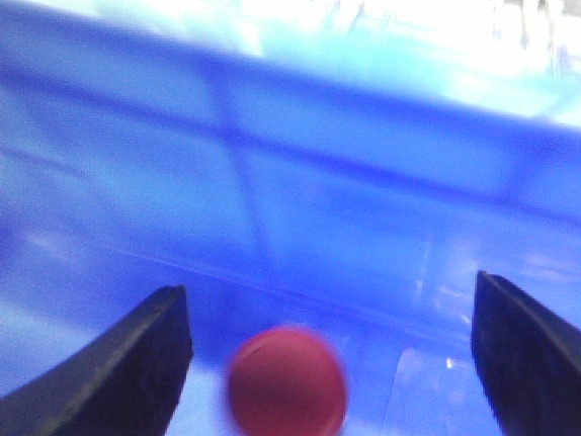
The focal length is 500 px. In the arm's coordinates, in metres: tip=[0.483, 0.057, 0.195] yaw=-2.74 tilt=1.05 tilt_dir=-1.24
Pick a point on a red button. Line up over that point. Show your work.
Red button: at (286, 390)
Going straight down, the gripper lands at: (315, 392)
Error right in the picture ≈ -0.009 m
Error up in the picture ≈ 0.000 m
Picture right, in the arm's axes = (cos(yaw), sin(yaw)) = (cos(-2.74), sin(-2.74)) = (-0.920, -0.391)
Picture up, in the arm's axes = (-sin(yaw), cos(yaw)) = (0.391, -0.920)
Move = error right · picture right + error up · picture up = -0.009 · (-0.920, -0.391) + 0.000 · (0.391, -0.920) = (0.008, 0.004) m
New position = tip + move = (0.483, 0.057) + (0.008, 0.004) = (0.491, 0.061) m
Distance to move = √(0.008² + 0.004²) = 0.009 m
Lined up to begin with (within 0.02 m)? 0.009 < 0.02, so yes
